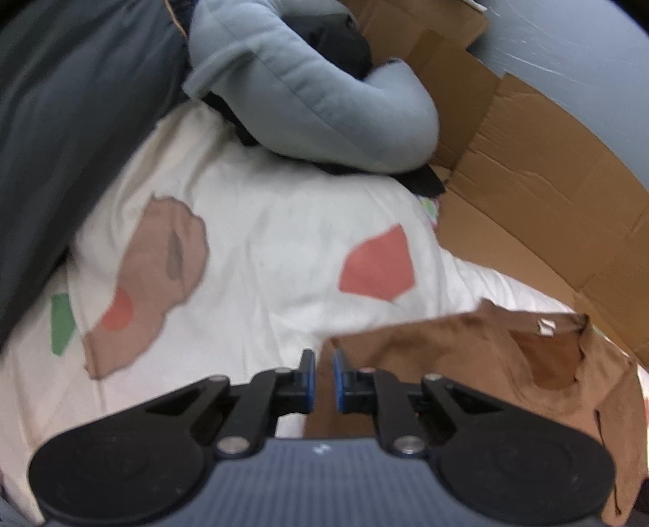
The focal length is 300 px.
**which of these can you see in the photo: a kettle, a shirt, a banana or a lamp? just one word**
shirt

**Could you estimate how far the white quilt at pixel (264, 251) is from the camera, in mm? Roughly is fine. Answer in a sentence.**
Seen from the camera, the white quilt at pixel (264, 251) lies at a depth of 203 millimeters.

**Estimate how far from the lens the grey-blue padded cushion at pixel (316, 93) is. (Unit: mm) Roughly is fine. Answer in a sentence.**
The camera sees the grey-blue padded cushion at pixel (316, 93) at a depth of 176 millimeters.

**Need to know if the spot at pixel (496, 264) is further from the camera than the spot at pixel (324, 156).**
yes

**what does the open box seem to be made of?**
brown corrugated cardboard

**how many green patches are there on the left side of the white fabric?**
there's one green patch on the left side.

